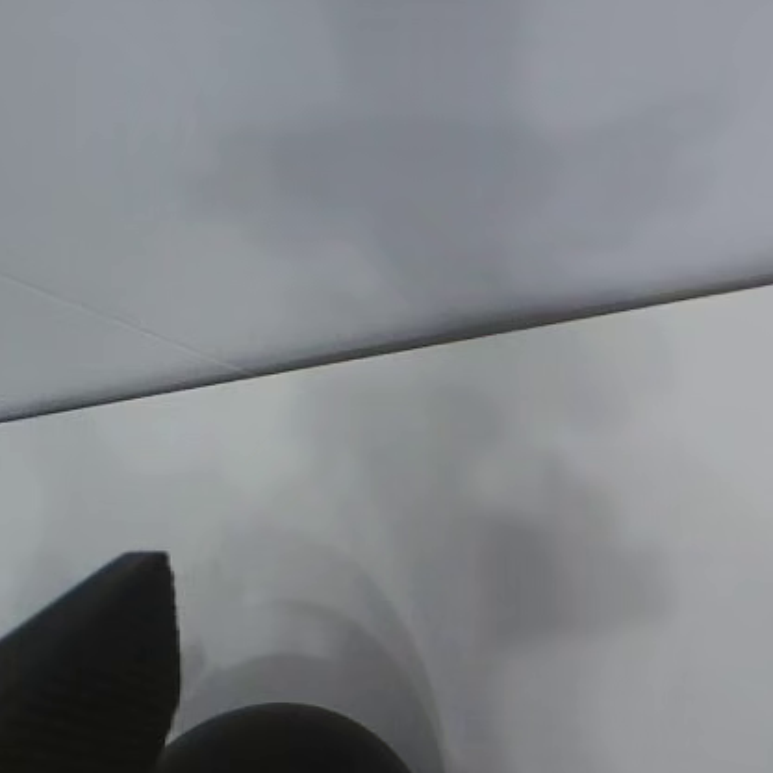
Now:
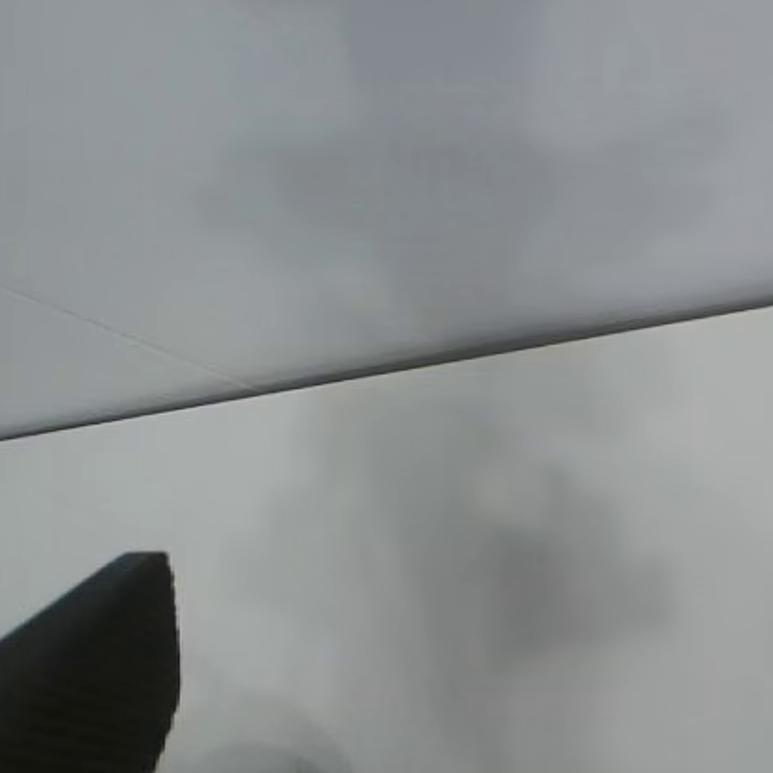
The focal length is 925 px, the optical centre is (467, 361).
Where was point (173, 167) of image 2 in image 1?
[163, 149]
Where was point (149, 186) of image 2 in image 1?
[139, 168]
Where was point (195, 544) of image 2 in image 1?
[190, 526]
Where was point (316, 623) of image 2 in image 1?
[312, 605]
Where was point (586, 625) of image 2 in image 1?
[581, 605]
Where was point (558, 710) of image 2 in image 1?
[554, 690]
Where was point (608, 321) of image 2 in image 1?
[603, 302]
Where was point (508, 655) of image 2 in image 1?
[504, 635]
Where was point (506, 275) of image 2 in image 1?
[501, 256]
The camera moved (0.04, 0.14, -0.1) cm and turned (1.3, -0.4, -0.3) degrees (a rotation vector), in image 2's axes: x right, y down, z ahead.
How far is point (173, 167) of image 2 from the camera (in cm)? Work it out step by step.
Match in image 1: (163, 149)
Lens distortion: small
Without the rotation = (163, 149) rotated by (-1.3, 0.4, 0.3) degrees = (173, 170)
Parallax in y = 170 − 167 = 3 px, too small to triangulate
Depth ≈ 35.2 cm
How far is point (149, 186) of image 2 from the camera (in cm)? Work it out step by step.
Match in image 1: (139, 168)
Lens distortion: small
Without the rotation = (139, 168) rotated by (-1.3, 0.4, 0.3) degrees = (149, 189)
Parallax in y = 189 − 186 = 3 px, too small to triangulate
Depth ≈ 36.0 cm
